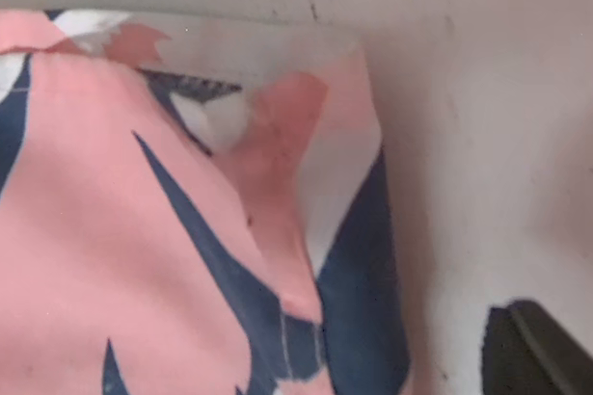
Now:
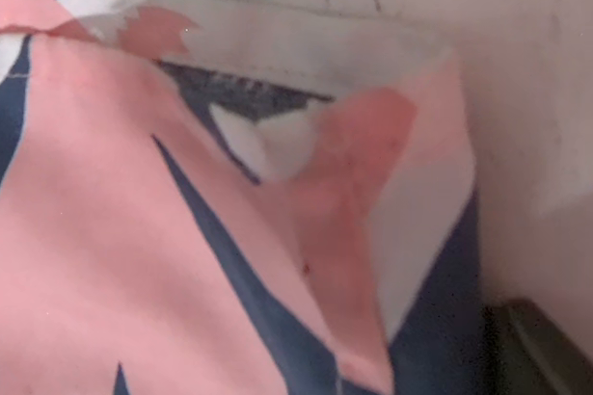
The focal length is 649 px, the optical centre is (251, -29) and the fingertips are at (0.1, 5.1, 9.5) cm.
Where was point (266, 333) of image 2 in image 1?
[228, 292]
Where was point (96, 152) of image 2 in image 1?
[88, 152]
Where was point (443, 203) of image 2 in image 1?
[355, 162]
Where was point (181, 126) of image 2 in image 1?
[156, 121]
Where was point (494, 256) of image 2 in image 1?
[401, 207]
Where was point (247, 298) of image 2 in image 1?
[213, 264]
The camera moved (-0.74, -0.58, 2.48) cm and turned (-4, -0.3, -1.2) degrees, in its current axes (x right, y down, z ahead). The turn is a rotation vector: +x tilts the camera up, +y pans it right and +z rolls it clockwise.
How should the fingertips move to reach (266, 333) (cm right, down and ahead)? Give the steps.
Match in image 1: (228, 292)
Lens distortion: small
With the camera's turn undone = (228, 292) rotated by (4, 0.3, 1.2) degrees = (226, 237)
Disparity in y = 237 - 333 = -96 px
Pixels from centre = 237 - (-29) = 266 px
Depth = (focal length · move down - pixels from centre · move ahead) / disparity = (649 · (-0.58) - 266 · 2.48) / (-96) = (-376.42 - 659.68) / (-96) = -1036.1 / (-96) = 10.8 cm
Right of the camera ≈ 0.3 cm
Down from the camera ≈ 5.6 cm
From the fingertips = (right, down, depth) - fingertips = (0.3, 5.6, 10.8) - (0.1, 5.1, 9.5) = (0.2, 0.5, 1.3) cm
Is that point where the fingertips would close? maybe
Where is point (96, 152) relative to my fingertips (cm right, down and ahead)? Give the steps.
Match in image 1: (88, 152)
Lens distortion: small
With the camera's turn undone = (88, 152) rotated by (4, 0.3, 1.2) degrees = (91, 100)
Disparity in y = 100 - 152 = -52 px
Pixels from centre = 100 - (-29) = 129 px
Depth = (focal length · move down - pixels from centre · move ahead) / disparity = (649 · (-0.58) - 129 · 2.48) / (-52) = (-376.42 - 319.92) / (-52) = -696.34 / (-52) = 13.4 cm
Right of the camera ≈ -3.2 cm
Down from the camera ≈ 3.5 cm
From the fingertips = (right, down, depth) - fingertips = (-3.2, 3.5, 13.4) - (0.1, 5.1, 9.5) = (-3.3, -1.6, 3.9) cm
Is that point where the fingertips would close? no
